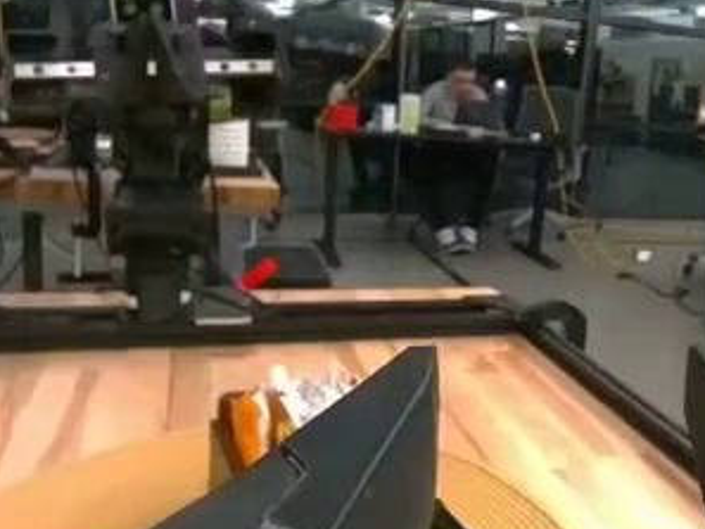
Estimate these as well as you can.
the surface at (464, 202) range from camera: 4.8m
the box seen at (255, 425) camera range: 0.4m
camera-to-surface at (675, 126) distance: 5.2m
